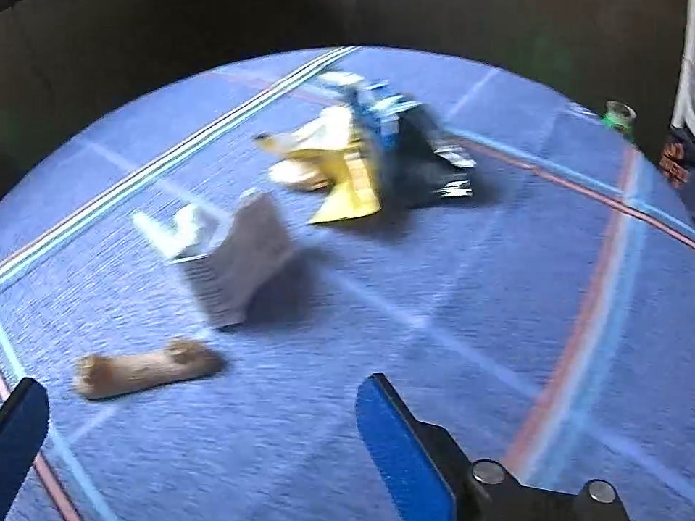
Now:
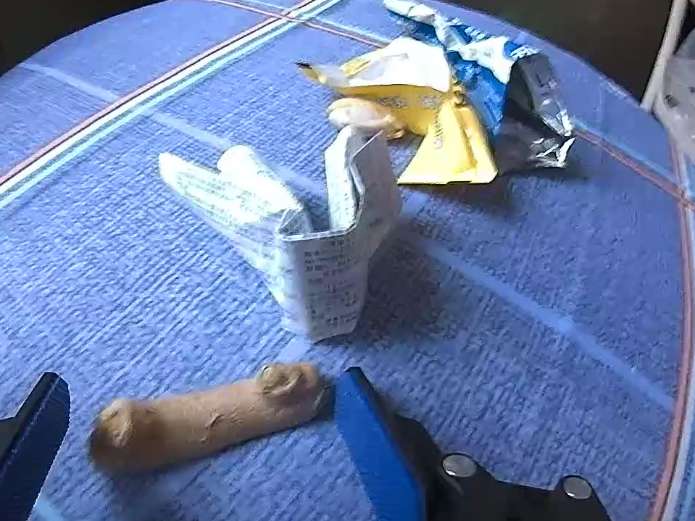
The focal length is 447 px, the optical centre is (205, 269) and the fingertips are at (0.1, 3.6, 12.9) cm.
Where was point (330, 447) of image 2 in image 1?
[210, 392]
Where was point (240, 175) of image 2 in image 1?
[182, 224]
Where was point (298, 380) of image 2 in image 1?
[187, 348]
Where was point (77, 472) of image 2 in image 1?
[67, 399]
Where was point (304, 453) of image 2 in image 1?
[191, 394]
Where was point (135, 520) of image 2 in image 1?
[91, 426]
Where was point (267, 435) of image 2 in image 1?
[173, 382]
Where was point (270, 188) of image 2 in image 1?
[192, 231]
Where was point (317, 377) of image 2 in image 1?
[202, 348]
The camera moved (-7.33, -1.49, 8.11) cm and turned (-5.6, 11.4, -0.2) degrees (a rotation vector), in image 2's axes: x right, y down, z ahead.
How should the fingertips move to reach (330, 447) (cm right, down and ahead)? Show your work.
Same point in image 1: (210, 392)
Lens distortion: large, but it has little effect on this depth
Corrected for the turn = (210, 392) rotated by (5.6, -11.4, 0.2) degrees = (121, 348)
Shift in x = 121 - 330 = -209 px
Pixels from centre = 121 - 205 = -84 px
Depth = (focal length * move right - pixels from centre * move ahead) / shift = (447 * (-7.33) - (-84) * 8.11) / (-209) = (-3276.51 - (-681.24)) / (-209) = -2595.27 / (-209) = 12.4 cm
Right of the camera ~ 3.8 cm
Down from the camera ~ 5.4 cm
From the fingertips = (right, down, depth) - fingertips = (3.8, 5.4, 12.4) - (0.1, 3.6, 12.9) = (3.7, 1.8, -0.5) cm
Between the fingers? maybe
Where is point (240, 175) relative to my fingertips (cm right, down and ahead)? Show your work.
Same point in image 1: (182, 224)
Lens distortion: small
Corrected for the turn = (182, 224) rotated by (5.6, -11.4, 0.2) degrees = (90, 177)
Shift in x = 90 - 240 = -150 px
Pixels from centre = 90 - 205 = -115 px
Depth = (focal length * move right - pixels from centre * move ahead) / shift = (447 * (-7.33) - (-115) * 8.11) / (-150) = (-3276.51 - (-932.65)) / (-150) = -2343.86 / (-150) = 15.6 cm
Right of the camera = (x - centre x) * depth / focal length = (240 - 205) * 15.6 / 447 = 1.2 cm
Down from the camera = (y - centre y) * depth / focal length = (175 - 269) * 15.6 / 447 = -3.3 cm
From the fingertips = (right, down, depth) - fingertips = (1.2, -3.3, 15.6) - (0.1, 3.6, 12.9) = (1.1, -6.9, 2.7) cm
Between the fingers? no
